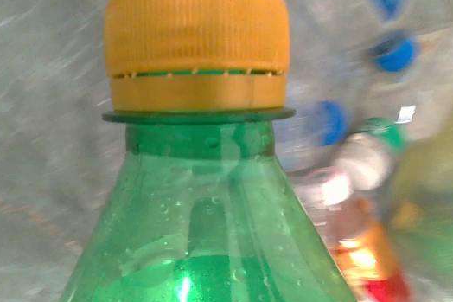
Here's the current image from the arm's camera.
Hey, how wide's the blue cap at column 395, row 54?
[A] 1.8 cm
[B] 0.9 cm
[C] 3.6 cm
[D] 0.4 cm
[C] 3.6 cm
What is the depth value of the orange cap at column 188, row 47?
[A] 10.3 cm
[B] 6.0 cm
[B] 6.0 cm
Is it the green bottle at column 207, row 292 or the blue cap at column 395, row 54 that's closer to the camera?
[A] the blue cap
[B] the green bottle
[B] the green bottle
